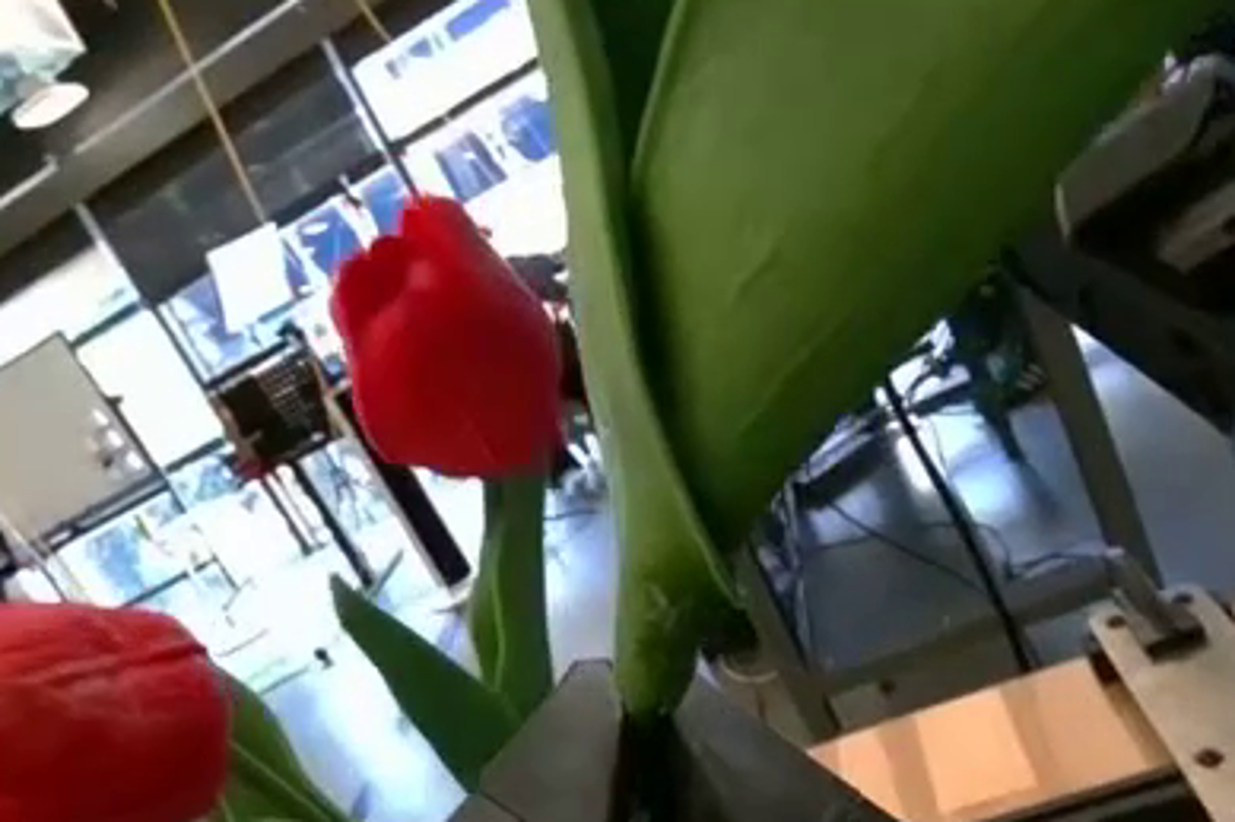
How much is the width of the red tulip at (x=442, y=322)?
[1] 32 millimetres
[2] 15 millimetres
[1] 32 millimetres

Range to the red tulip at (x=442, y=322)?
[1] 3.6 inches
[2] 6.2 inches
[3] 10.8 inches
[2] 6.2 inches

